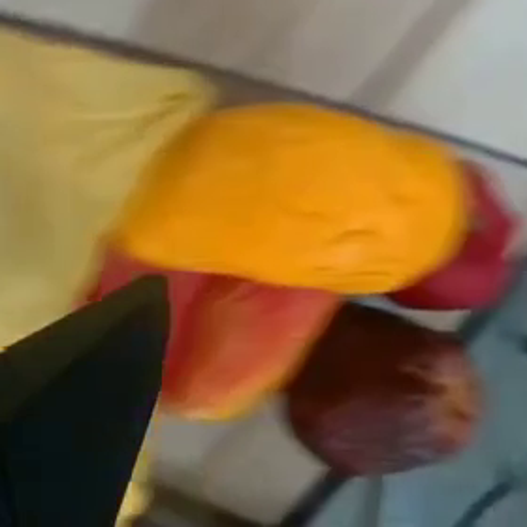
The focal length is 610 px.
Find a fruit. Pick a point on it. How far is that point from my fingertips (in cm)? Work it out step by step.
Where the fingertips would meet: at (373, 301), depth ≈ 11.0 cm
Fruit: at (384, 384), depth ≈ 23.1 cm
Ahead = object depth − fingertip depth = 23.1 − 11.0 = 12.1 cm
Right of the fingertips ≈ 1.6 cm
Down from the fingertips ≈ 5.3 cm
Distance = √(ahead² + right² + down²) = √(12.1² + 1.6² + 5.3²) = 13.3 cm
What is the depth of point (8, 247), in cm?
12.0
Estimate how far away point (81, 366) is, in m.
0.073
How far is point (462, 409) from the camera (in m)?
0.238
